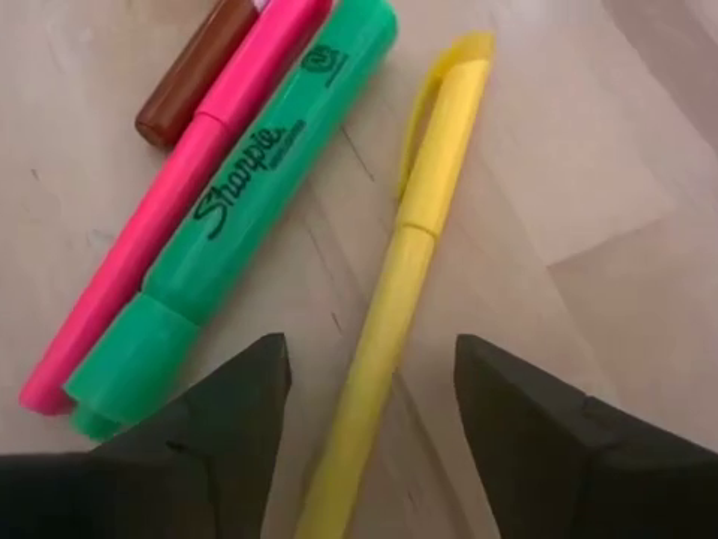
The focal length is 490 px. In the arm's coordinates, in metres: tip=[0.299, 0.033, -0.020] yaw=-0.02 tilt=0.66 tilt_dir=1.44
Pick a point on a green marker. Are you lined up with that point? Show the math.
Green marker: at (120, 382)
Going straight down, the gripper lands at: (374, 353)
Error right in the picture ≈ -0.050 m
Error up in the picture ≈ -0.008 m
Picture right, in the arm's axes = (cos(yaw), sin(yaw)) = (cos(-0.02), sin(-0.02)) = (1.000, -0.020)
Picture up, in the arm's axes = (-sin(yaw), cos(yaw)) = (0.020, 1.000)
Move = error right × picture right + error up × picture up = -0.050 × (1.000, -0.020) + (-0.008) × (0.020, 1.000) = (-0.050, -0.007) m
Goal = tip + move = (0.299, 0.033) + (-0.050, -0.007) = (0.249, 0.026) m
Length of the move = √((-0.050)² + (-0.007)²) = 0.050 m
Lined up (within 0.02 m)? 0.050 ≥ 0.02, so no
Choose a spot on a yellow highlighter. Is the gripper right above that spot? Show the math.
Yellow highlighter: at (462, 66)
Going straight down, the gripper lands at: (374, 353)
Error right in the picture ≈ 0.025 m
Error up in the picture ≈ 0.074 m
Picture right, in the arm's axes = (cos(yaw), sin(yaw)) = (cos(-0.02), sin(-0.02)) = (1.000, -0.020)
Picture up, in the arm's axes = (-sin(yaw), cos(yaw)) = (0.020, 1.000)
Move = error right × picture right + error up × picture up = 0.025 × (1.000, -0.020) + 0.074 × (0.020, 1.000) = (0.026, 0.073) m
Goal = tip + move = (0.299, 0.033) + (0.026, 0.073) = (0.325, 0.106) m
Length of the move = √(0.026² + 0.073²) = 0.077 m
Lined up (within 0.02 m)? 0.077 ≥ 0.02, so no
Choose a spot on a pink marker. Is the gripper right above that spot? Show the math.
Pink marker: at (287, 24)
Going straight down, the gripper lands at: (374, 353)
Error right in the picture ≈ -0.021 m
Error up in the picture ≈ 0.075 m
Picture right, in the arm's axes = (cos(yaw), sin(yaw)) = (cos(-0.02), sin(-0.02)) = (1.000, -0.020)
Picture up, in the arm's axes = (-sin(yaw), cos(yaw)) = (0.020, 1.000)
Move = error right × picture right + error up × picture up = -0.021 × (1.000, -0.020) + 0.075 × (0.020, 1.000) = (-0.019, 0.075) m
Goal = tip + move = (0.299, 0.033) + (-0.019, 0.075) = (0.280, 0.108) m
Length of the move = √((-0.019)² + 0.075²) = 0.077 m
Lined up (within 0.02 m)? 0.077 ≥ 0.02, so no
